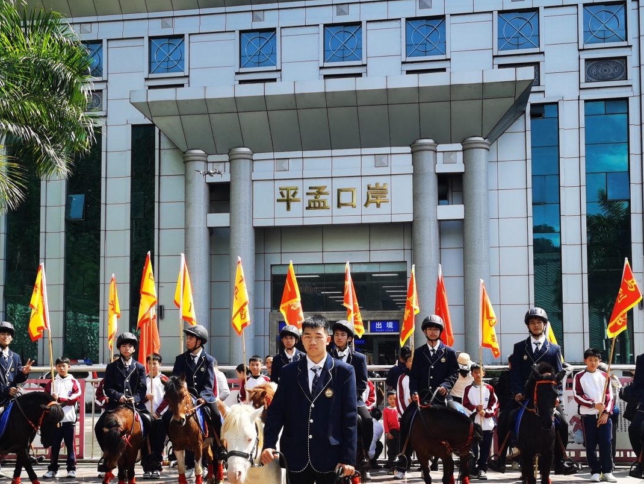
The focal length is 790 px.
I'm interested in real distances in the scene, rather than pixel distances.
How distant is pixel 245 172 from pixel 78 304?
7.80 m

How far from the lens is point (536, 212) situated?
27524 millimetres

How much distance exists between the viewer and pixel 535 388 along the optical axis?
9151 mm

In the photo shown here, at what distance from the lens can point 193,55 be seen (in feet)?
97.2

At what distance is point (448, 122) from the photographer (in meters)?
27.0

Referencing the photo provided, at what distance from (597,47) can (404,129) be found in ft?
23.6

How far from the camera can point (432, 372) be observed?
33.3ft

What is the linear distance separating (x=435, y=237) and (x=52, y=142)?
12.7 metres

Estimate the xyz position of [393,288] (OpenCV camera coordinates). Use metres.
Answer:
(2.56, 1.67, 28.26)

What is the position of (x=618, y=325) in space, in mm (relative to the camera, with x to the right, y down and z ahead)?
(5673, 1616, 15251)

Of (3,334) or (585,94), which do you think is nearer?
(3,334)

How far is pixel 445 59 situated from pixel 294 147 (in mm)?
6120

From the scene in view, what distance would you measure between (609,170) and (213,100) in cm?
1362

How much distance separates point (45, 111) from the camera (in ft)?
64.0

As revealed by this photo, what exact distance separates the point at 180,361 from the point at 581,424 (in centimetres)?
763

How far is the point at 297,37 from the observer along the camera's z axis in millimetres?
29224

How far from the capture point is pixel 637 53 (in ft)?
91.1

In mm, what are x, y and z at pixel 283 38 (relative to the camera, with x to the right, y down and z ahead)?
(-1431, -7326, 29283)

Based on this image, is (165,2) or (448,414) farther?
(165,2)

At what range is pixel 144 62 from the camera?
29723 millimetres

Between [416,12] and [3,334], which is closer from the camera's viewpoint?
[3,334]
